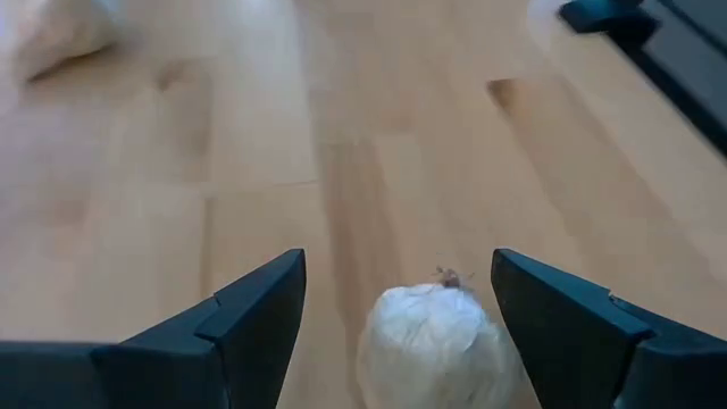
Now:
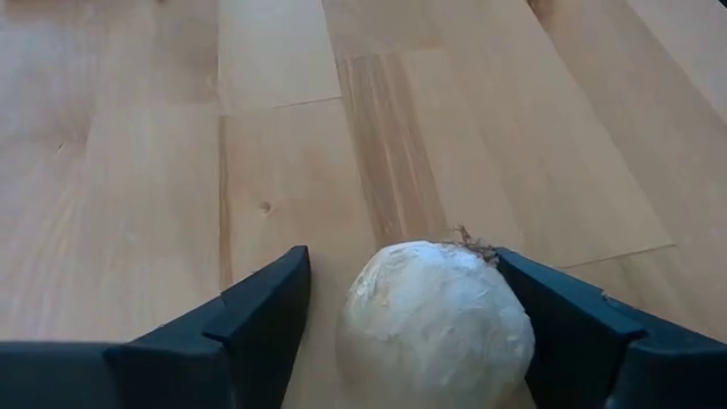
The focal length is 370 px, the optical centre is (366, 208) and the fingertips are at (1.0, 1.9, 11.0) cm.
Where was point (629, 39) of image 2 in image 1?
[580, 130]
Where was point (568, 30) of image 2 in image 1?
[526, 119]
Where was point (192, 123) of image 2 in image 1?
[181, 204]
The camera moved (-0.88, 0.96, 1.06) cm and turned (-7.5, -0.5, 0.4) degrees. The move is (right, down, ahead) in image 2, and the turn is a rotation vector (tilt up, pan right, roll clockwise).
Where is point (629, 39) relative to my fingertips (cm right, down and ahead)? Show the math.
In image 1: (580, 130)
Lens distortion: small
With the camera's turn undone = (580, 130) rotated by (7.5, 0.5, -0.4) degrees = (592, 76)
Parallax in x = 592 - 629 = -37 px
Pixels from centre = 592 - 366 = 226 px
Depth = (focal length * move right - pixels from centre * move ahead) / parallax = (370 * (-0.88) - 226 * 1.06) / (-37) = (-325.6 - 239.56) / (-37) = -565.16 / (-37) = 15.3 cm
Right of the camera ≈ 11.1 cm
Down from the camera ≈ -7.1 cm
From the fingertips = (right, down, depth) - fingertips = (11.1, -7.1, 15.3) - (1.0, 1.9, 11.0) = (10.1, -9.0, 4.3) cm
Between the fingers? no
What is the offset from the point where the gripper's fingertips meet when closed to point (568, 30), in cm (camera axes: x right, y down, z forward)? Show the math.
In image 1: (526, 119)
Lens distortion: small
With the camera's turn undone = (526, 119) rotated by (7.5, 0.5, -0.4) degrees = (536, 64)
Parallax in y = 64 - 30 = 34 px
Pixels from centre = 64 - 208 = -144 px
Depth = (focal length * move down - pixels from centre * move ahead) / parallax = (370 * 0.96 - (-144) * 1.06) / 34 = (355.2 - (-152.64)) / 34 = 507.84 / 34 = 14.9 cm
Right of the camera ≈ 8.3 cm
Down from the camera ≈ -7.3 cm
From the fingertips = (right, down, depth) - fingertips = (8.3, -7.3, 14.9) - (1.0, 1.9, 11.0) = (7.3, -9.2, 3.9) cm
Between the fingers? no
